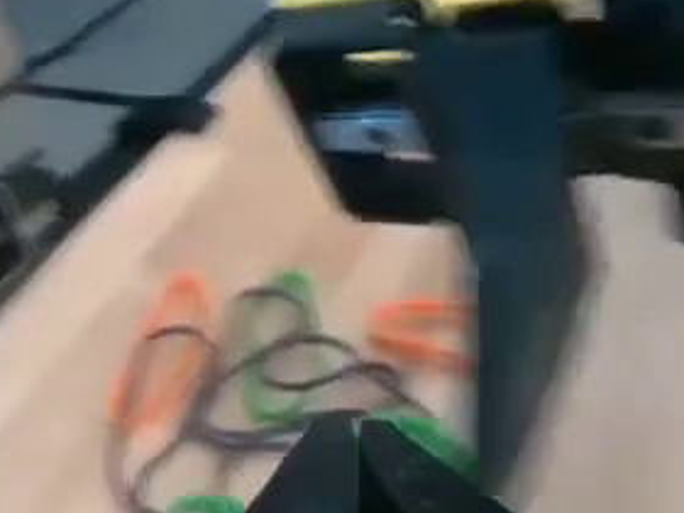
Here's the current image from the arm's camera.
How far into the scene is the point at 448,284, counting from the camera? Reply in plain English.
It's roughly 324 mm from the lens.
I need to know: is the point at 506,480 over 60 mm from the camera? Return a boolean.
true
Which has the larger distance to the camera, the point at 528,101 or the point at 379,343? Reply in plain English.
It's the point at 379,343.
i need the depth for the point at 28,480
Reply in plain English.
261 mm, roughly.
